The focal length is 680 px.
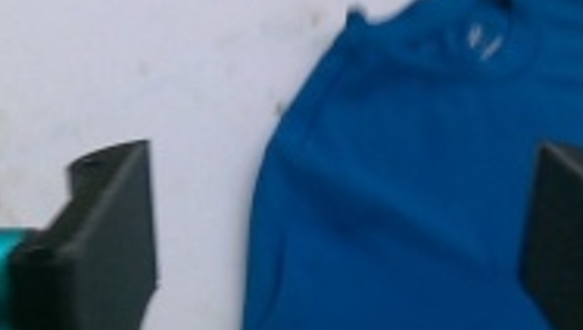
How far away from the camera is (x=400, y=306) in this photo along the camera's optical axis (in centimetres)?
20.9

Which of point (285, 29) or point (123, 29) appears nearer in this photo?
point (123, 29)

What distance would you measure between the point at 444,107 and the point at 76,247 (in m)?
0.24

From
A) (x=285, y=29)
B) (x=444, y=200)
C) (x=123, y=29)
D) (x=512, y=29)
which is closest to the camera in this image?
(x=444, y=200)

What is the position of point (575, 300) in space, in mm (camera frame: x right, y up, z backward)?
(41, -19, -97)

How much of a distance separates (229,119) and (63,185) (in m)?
0.07

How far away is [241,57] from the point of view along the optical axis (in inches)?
11.66

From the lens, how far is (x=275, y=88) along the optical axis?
284 mm

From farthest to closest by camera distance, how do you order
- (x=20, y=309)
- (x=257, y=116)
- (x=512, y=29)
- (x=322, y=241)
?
(x=512, y=29), (x=257, y=116), (x=322, y=241), (x=20, y=309)

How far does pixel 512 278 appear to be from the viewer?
0.22 m

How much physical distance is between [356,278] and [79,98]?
0.409 ft

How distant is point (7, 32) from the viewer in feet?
0.90

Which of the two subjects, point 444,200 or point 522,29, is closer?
point 444,200

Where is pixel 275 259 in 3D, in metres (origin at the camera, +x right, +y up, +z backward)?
(-0.005, -0.030, -0.211)

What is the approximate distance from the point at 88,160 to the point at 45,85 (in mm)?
170

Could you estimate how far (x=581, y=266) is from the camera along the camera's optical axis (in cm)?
9.6

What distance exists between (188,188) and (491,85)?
0.16 m

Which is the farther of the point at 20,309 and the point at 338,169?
the point at 338,169

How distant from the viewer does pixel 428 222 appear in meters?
0.23

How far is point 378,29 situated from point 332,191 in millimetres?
127

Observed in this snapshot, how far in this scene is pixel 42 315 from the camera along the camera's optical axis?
74mm

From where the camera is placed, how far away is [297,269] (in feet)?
0.69

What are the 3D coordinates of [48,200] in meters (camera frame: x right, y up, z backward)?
(-0.078, -0.012, -0.215)
